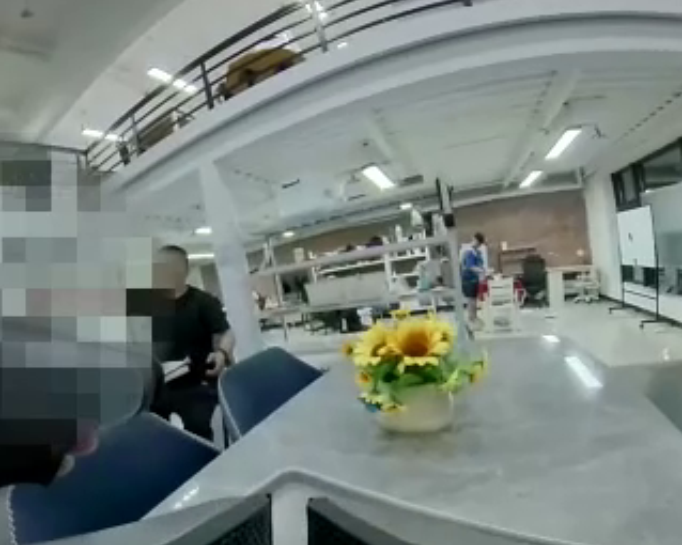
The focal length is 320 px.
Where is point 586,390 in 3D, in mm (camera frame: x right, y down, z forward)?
(452, 188, 499)

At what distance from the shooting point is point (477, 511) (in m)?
0.27

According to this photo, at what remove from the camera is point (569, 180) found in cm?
613.0

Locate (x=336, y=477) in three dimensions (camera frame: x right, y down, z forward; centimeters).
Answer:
(0.1, 26.9, 37.2)

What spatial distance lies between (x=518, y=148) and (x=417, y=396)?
5402mm

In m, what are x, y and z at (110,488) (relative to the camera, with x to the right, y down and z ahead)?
(-0.358, 0.329, 0.350)

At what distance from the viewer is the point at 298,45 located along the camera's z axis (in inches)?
122.64

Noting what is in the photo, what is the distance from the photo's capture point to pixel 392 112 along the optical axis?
329.6 centimetres

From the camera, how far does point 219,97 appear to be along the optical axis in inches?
132.75

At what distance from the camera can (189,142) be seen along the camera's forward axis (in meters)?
3.15

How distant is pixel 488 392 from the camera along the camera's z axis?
0.57m

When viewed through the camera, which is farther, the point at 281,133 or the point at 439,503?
the point at 281,133

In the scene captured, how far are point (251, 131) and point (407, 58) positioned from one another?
1.51 metres

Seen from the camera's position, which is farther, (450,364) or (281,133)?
(281,133)

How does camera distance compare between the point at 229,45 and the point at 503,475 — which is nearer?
the point at 503,475

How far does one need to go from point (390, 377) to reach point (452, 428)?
0.14 metres

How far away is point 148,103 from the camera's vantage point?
3632mm

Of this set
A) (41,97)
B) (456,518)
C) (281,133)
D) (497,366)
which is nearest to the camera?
(456,518)

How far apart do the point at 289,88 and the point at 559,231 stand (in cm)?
605.7

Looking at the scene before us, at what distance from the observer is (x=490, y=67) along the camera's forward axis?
2.39 metres

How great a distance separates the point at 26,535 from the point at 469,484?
0.58 meters

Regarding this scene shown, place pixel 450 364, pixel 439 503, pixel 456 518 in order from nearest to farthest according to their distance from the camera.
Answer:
pixel 456 518 → pixel 439 503 → pixel 450 364

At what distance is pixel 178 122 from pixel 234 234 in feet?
5.67
